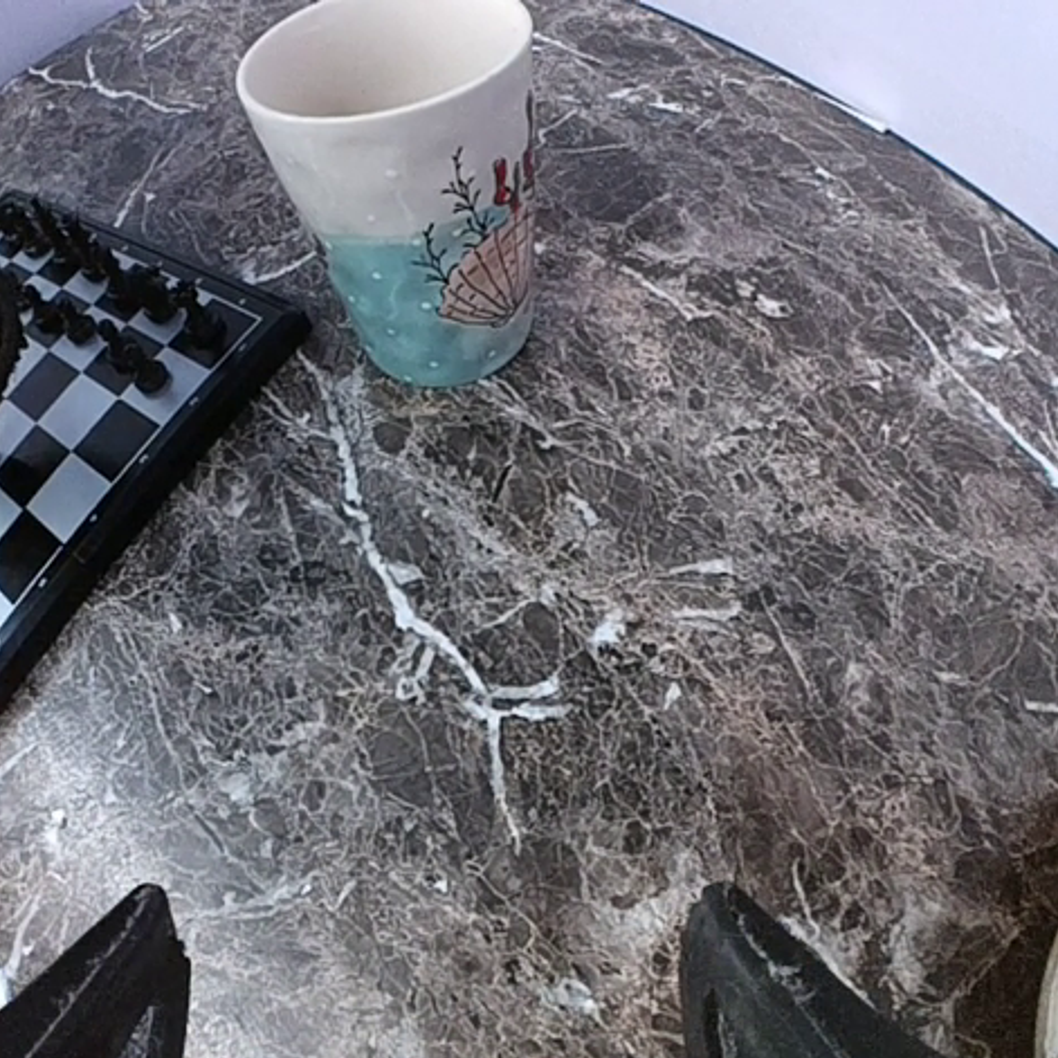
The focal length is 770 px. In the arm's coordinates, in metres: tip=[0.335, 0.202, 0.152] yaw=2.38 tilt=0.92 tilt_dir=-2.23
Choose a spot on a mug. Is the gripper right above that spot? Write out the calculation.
Mug: at (443, 169)
Going straight down, the gripper lands at: (499, 913)
Error right in the picture ≈ 0.001 m
Error up in the picture ≈ 0.190 m
Picture right, in the arm's axes = (cos(yaw), sin(yaw)) = (cos(2.38), sin(2.38)) = (-0.724, 0.690)
Picture up, in the arm's axes = (-sin(yaw), cos(yaw)) = (-0.690, -0.724)
Move = error right * picture right + error up * picture up = 0.001 * (-0.724, 0.690) + 0.190 * (-0.690, -0.724) = (-0.132, -0.137) m
Goal = tip + move = (0.335, 0.202) + (-0.132, -0.137) = (0.203, 0.065) m
Distance to move = sqrt((-0.132)^2 + (-0.137)^2) = 0.190 m
Lined up (within 0.02 m)? 0.190 >= 0.02, so no
